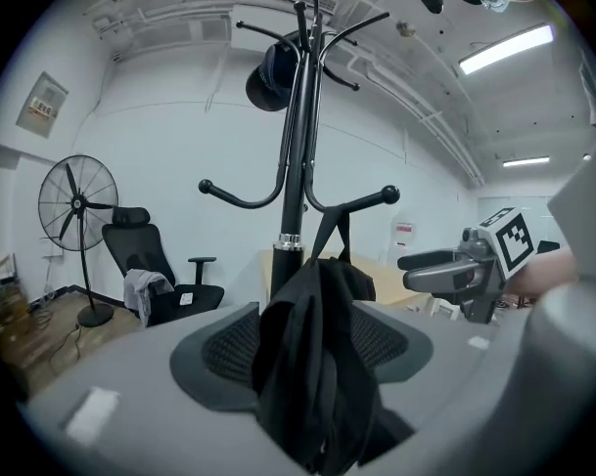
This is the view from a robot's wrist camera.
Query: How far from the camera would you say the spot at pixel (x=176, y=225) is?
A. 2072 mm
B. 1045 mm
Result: B
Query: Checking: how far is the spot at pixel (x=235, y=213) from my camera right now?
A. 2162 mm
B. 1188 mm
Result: B
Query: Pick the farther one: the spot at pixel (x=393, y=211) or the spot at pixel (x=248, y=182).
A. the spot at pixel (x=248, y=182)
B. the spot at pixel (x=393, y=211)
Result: B
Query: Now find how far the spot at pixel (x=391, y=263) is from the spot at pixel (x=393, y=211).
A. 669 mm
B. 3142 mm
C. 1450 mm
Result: A
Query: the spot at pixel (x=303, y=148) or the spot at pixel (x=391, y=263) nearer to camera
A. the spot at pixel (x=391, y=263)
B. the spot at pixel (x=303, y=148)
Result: B
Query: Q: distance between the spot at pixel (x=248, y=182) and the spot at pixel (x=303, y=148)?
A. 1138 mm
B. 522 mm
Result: A
